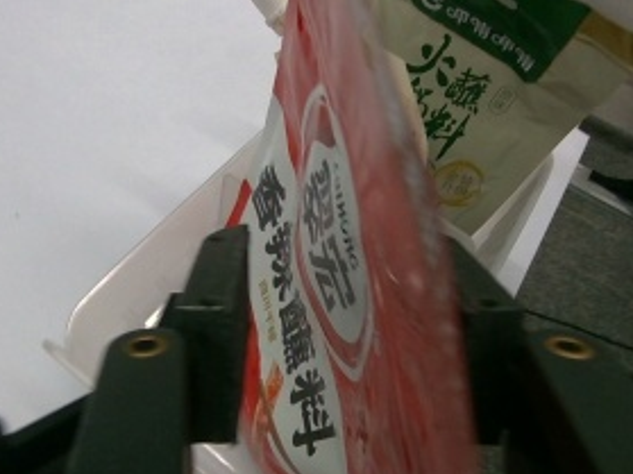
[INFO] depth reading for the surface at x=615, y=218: 1.22 meters
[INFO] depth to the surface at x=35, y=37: 0.37 meters
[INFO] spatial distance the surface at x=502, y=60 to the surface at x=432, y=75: 0.04 meters
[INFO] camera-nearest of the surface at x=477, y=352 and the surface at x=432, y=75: the surface at x=477, y=352
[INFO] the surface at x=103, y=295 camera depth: 0.22 meters
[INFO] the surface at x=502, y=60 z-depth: 0.23 meters
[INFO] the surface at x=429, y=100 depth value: 0.27 meters
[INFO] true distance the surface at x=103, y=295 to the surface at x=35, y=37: 0.27 meters
